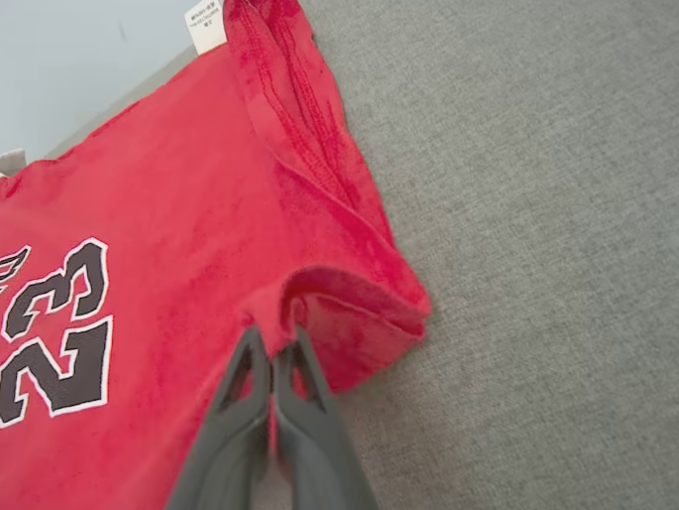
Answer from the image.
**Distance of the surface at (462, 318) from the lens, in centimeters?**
16.1 centimeters

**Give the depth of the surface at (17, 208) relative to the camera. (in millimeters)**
330 millimeters

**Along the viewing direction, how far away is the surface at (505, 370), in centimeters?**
14.9 centimeters

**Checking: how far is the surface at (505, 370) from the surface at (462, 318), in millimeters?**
22 millimeters

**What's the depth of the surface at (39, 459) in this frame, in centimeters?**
20.0 centimeters

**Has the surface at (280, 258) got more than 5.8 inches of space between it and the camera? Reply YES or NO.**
YES

